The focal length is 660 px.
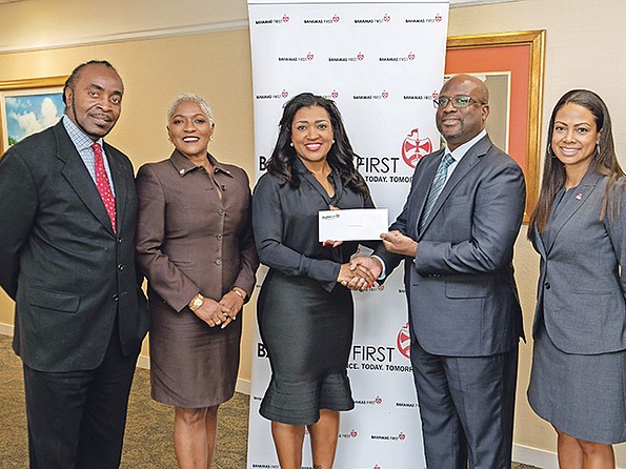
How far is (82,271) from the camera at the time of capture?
2.25 metres

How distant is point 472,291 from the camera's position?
2360mm

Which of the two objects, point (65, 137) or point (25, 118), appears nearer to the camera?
point (65, 137)

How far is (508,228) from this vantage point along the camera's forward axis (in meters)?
2.29

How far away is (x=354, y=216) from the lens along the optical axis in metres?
2.54

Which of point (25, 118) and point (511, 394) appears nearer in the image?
point (511, 394)

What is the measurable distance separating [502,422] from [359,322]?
0.94 m

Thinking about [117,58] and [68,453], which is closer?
[68,453]

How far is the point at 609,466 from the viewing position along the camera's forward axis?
236 cm

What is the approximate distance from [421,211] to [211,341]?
975 millimetres

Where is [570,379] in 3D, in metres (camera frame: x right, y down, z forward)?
(0.89, 0.50, 2.26)

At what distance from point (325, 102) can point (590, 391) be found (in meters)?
1.45

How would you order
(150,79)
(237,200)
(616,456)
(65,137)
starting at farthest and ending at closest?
(150,79) → (616,456) → (237,200) → (65,137)

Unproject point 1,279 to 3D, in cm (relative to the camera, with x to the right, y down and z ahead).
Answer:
(-109, 16, 230)

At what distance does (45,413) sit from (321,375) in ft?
3.37

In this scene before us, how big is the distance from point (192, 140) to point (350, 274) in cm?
82

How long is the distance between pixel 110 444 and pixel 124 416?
0.11 metres

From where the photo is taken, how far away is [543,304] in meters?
2.35

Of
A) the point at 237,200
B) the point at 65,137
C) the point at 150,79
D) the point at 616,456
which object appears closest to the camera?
the point at 65,137

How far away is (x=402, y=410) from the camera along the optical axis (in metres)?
3.17

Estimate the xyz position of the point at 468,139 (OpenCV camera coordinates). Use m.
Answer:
(0.58, -0.35, 2.43)

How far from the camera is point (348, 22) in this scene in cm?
304

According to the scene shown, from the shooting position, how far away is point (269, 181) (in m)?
2.57
